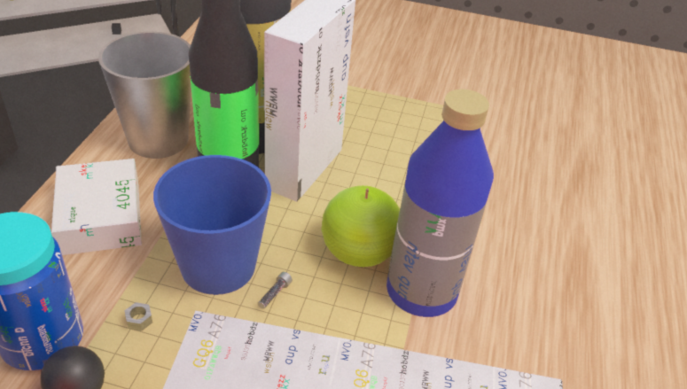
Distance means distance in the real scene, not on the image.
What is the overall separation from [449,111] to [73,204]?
13.54 inches

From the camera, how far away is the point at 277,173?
646 millimetres

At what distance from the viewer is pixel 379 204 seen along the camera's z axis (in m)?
0.569

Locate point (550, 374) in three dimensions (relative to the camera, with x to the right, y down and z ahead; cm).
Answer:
(16.3, 14.2, 53.5)

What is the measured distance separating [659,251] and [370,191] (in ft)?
0.952

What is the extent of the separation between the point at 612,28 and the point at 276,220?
590 mm

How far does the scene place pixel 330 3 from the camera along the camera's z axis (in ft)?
1.958

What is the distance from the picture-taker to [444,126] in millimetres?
468

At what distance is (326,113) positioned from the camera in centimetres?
64.4

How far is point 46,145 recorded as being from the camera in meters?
1.944

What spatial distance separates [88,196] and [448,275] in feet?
1.060

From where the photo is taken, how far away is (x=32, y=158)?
1900mm

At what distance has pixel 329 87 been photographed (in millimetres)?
626

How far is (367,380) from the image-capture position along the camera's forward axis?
51.7cm

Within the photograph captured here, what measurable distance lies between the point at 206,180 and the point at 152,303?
0.365 feet

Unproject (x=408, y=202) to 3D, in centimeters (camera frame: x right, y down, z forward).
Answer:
(4.8, 0.6, 50.4)

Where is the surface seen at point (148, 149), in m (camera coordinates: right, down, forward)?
(-0.197, -0.046, 0.681)

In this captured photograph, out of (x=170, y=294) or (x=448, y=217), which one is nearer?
(x=448, y=217)

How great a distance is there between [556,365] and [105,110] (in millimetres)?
1839
